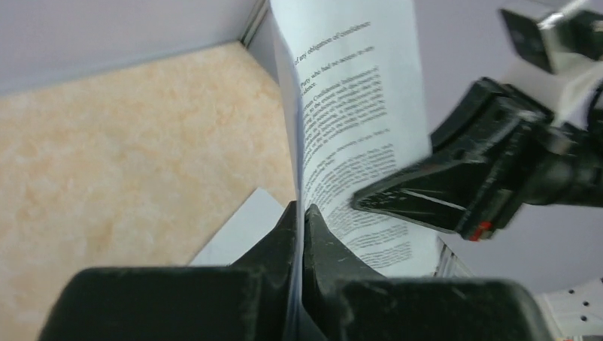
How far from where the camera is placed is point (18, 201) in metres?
0.410

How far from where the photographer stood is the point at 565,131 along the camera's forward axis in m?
0.209

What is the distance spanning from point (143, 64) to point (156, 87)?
5.9 cm

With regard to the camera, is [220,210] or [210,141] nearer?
[220,210]

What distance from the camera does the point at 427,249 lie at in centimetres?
28.5

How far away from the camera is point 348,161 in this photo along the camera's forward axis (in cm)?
20.9

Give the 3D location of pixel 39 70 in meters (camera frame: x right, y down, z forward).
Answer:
(-0.405, -0.154, 0.497)

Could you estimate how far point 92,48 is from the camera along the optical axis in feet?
1.767

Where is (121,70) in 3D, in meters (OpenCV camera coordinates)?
(-0.336, -0.187, 0.601)

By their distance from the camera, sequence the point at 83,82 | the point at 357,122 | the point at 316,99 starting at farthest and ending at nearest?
the point at 83,82, the point at 357,122, the point at 316,99

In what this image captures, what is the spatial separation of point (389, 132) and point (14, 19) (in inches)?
19.77

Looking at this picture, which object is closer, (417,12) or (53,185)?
(53,185)

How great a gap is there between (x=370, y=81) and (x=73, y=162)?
473 millimetres

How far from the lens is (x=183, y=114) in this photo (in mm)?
625

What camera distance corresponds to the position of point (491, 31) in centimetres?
61.1

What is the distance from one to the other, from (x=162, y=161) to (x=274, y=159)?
9.07 inches

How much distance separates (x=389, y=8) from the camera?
16.3 cm

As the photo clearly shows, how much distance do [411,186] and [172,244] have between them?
388mm

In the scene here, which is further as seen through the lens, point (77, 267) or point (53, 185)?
point (53, 185)

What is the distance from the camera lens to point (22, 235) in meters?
0.395

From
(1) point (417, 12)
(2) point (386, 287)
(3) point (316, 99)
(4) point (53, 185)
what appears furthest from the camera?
(1) point (417, 12)

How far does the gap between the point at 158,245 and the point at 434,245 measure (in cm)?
38.0

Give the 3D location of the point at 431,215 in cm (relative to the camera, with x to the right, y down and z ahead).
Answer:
(9.5, 3.3, 23.7)
